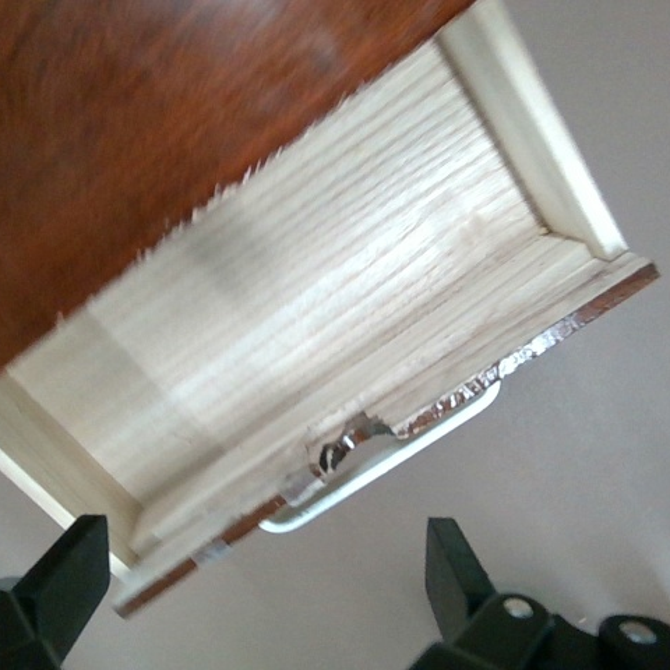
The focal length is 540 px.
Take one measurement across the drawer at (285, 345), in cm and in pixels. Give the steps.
Real size ≈ 30.3 cm
Edges: (53, 516), (568, 138)
Apparent size = √((568 - 53)² + (516 - 138)²) = 639 px
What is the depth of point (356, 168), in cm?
28.7
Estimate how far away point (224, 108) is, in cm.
19.5
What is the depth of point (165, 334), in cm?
31.4
